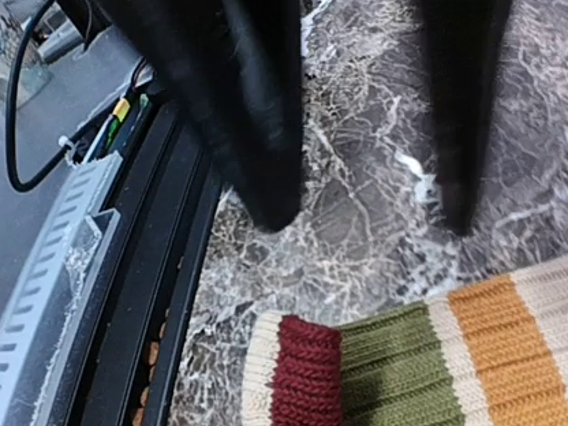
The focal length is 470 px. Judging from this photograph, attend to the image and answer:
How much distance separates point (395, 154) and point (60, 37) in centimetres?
62.8

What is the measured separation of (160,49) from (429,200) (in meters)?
0.103

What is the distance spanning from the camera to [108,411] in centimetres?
14.4

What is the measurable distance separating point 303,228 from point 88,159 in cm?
19.5

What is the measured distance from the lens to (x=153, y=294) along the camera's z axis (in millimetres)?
174

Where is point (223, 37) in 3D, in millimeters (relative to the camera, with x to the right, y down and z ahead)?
(-10, -28, 71)

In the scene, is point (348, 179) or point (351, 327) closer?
point (351, 327)

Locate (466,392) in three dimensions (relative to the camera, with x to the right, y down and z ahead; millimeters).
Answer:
(42, 41, 96)

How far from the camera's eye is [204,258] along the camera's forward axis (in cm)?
17.4

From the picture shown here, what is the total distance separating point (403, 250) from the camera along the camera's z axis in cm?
13.6

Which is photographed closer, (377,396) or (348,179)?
(377,396)

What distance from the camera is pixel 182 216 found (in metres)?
0.201

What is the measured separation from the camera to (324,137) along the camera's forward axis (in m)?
0.189

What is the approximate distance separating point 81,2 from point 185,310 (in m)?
0.536

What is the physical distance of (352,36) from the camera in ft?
0.782

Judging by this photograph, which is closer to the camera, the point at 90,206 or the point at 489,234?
the point at 489,234

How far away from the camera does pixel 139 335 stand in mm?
162

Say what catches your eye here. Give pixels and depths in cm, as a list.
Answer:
- striped sock (519, 398): 9.0 cm
